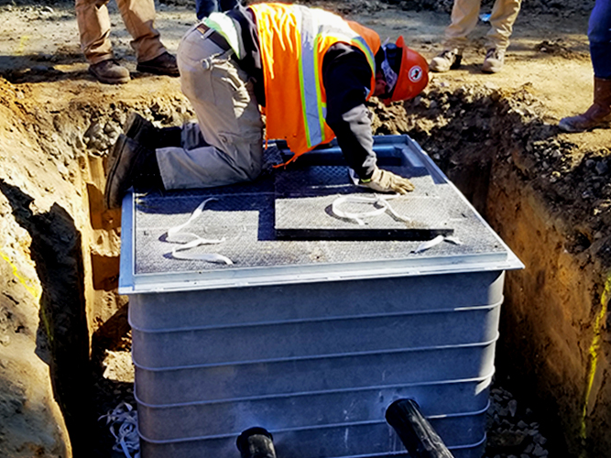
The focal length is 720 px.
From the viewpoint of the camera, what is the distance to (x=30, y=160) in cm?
416

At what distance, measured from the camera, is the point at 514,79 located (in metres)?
5.41

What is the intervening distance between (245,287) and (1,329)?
1071 mm

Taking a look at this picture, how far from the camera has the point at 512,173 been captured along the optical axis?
187 inches

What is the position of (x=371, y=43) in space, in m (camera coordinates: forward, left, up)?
(3.40, -0.31, 0.88)

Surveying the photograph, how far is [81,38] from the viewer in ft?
16.5

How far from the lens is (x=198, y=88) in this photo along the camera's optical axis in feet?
11.6

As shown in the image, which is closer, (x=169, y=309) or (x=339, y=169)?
(x=169, y=309)

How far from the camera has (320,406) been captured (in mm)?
3021

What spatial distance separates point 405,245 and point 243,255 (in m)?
0.69

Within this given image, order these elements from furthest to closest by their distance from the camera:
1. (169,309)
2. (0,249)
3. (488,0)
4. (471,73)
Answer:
(488,0), (471,73), (0,249), (169,309)

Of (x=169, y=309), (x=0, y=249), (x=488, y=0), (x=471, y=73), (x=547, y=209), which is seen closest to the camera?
(x=169, y=309)

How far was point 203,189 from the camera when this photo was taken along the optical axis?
11.9ft

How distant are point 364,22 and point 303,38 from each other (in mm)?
3848

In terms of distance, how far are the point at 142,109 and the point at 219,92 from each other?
1.34 m

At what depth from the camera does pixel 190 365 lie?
284 cm

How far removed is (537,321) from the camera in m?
4.30

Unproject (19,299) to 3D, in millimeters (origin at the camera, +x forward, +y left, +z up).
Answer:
(3170, 1261, -313)

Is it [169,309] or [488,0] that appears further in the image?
[488,0]

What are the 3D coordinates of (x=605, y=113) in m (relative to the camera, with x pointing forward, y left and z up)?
(4.37, -1.83, 0.71)

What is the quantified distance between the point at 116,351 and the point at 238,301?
7.43ft

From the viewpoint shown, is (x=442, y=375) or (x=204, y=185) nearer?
(x=442, y=375)

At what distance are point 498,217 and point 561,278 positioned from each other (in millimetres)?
1015
